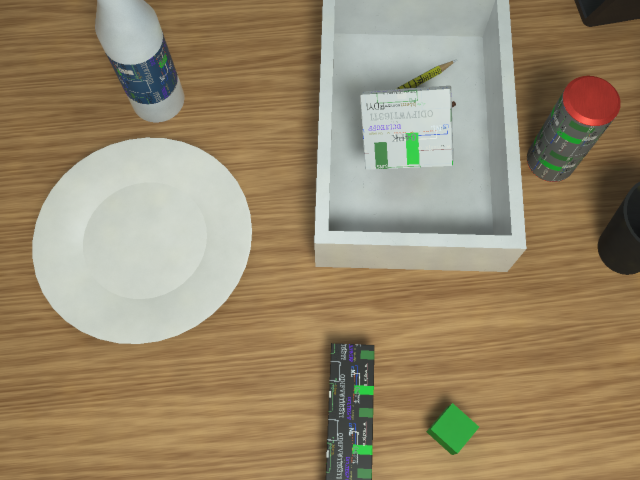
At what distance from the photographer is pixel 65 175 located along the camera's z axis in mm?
763

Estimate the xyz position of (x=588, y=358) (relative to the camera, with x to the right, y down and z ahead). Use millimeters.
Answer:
(268, 118, 709)

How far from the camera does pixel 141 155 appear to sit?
0.773m

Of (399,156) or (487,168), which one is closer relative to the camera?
(399,156)

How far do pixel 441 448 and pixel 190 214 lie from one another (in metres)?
0.351

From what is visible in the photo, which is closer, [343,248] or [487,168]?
[343,248]

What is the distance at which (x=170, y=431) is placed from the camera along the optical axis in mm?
688

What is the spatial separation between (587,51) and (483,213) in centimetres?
24.6

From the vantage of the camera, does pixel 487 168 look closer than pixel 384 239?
No

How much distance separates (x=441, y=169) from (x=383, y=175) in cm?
6.4

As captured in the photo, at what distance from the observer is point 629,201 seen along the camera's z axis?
693mm

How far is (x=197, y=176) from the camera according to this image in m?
0.766

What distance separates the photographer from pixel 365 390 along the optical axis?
66.1 cm

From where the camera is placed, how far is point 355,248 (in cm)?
68.3

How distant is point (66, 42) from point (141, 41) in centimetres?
21.8

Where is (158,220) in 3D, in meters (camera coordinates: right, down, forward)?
(-0.172, -0.021, 0.757)

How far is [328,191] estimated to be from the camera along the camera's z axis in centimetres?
69.0
